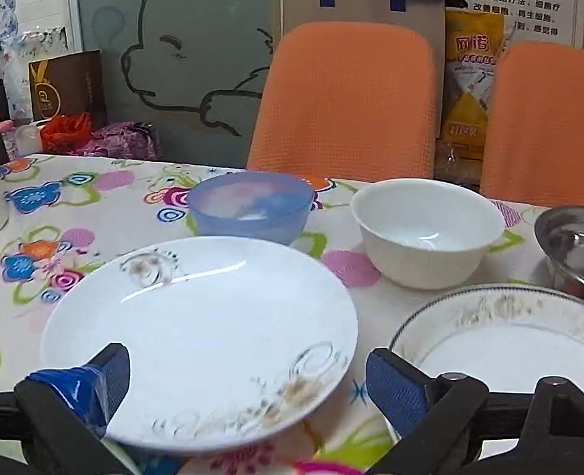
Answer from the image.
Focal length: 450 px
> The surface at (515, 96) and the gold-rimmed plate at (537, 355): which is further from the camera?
the surface at (515, 96)
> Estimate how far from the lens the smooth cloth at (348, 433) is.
around 21.4 cm
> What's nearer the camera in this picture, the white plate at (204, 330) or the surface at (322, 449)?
the surface at (322, 449)
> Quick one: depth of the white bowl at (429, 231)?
around 36.1 cm
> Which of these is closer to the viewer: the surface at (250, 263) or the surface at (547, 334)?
the surface at (547, 334)
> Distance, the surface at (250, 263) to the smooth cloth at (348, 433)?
around 13.8 cm
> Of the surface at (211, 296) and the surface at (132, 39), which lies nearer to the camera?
the surface at (211, 296)
